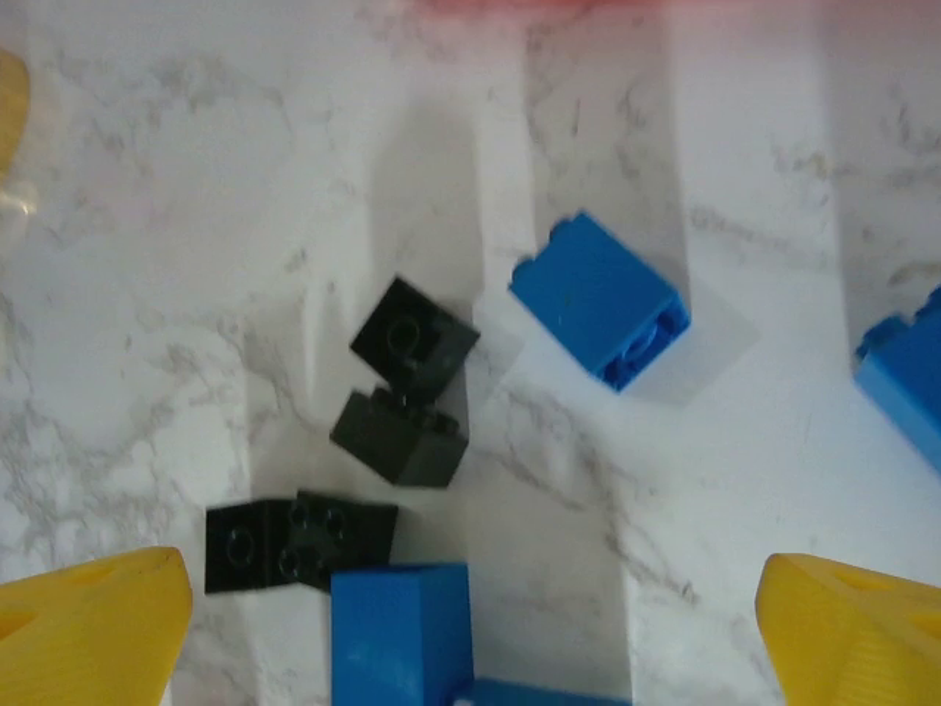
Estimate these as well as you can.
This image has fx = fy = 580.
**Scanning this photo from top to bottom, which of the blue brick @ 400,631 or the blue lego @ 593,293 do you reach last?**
the blue brick

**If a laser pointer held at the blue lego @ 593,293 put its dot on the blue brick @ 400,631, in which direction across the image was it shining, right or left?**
left

